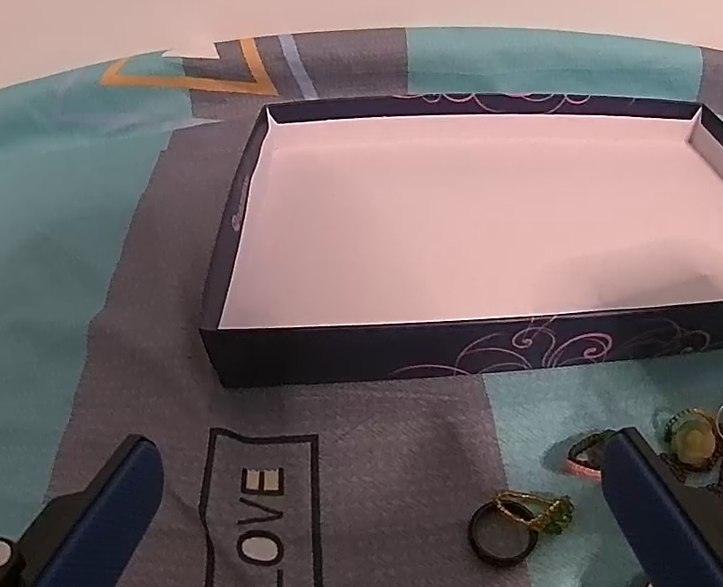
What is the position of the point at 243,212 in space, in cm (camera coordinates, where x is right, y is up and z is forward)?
(-5.6, 3.8, 25.0)

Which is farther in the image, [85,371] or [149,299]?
[149,299]

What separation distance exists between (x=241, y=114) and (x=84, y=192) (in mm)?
142

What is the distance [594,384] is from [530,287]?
5.5 cm

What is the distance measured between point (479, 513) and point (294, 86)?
1.087 feet

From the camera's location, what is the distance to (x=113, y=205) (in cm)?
30.2

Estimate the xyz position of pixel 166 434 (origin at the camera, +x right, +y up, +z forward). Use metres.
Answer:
(-0.072, -0.052, 0.187)

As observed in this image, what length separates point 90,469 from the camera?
0.580 ft

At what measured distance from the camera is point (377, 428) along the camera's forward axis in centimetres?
18.8

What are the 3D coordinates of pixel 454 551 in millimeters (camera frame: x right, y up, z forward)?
(28, -79, 153)

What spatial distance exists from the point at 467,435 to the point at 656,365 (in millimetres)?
85

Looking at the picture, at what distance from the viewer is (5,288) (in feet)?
0.829

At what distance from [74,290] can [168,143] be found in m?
0.143

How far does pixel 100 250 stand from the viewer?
0.270m

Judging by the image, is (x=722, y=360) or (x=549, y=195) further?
(x=549, y=195)

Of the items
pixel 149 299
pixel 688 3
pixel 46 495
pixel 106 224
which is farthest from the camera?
pixel 688 3

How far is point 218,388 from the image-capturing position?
20.2cm

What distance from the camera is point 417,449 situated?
0.594 ft

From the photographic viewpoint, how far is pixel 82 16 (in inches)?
13.95

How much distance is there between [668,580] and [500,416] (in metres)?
0.114

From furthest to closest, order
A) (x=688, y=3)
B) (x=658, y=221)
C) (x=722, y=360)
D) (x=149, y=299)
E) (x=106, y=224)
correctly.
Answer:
1. (x=688, y=3)
2. (x=106, y=224)
3. (x=658, y=221)
4. (x=149, y=299)
5. (x=722, y=360)

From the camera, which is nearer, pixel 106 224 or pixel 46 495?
pixel 46 495

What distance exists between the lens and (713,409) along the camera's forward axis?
178 millimetres
